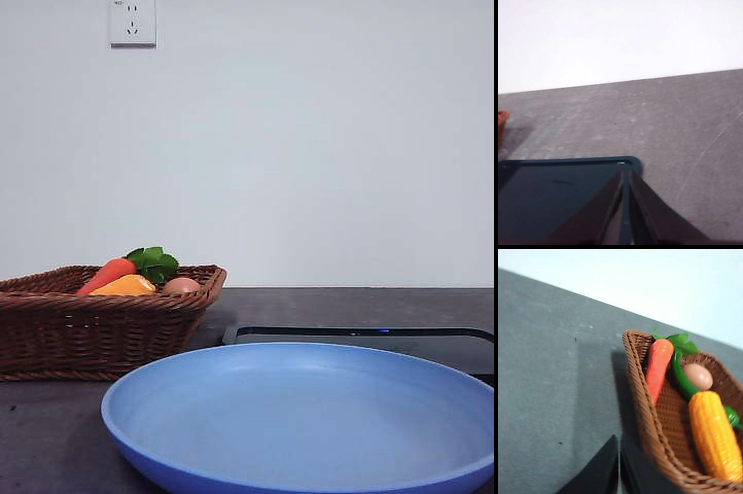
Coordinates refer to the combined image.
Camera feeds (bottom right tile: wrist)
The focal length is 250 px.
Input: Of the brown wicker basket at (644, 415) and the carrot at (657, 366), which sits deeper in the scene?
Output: The carrot
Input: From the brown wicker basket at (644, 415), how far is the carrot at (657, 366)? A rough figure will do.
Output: About 15 cm
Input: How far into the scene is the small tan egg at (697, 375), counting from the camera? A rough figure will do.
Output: About 43 cm
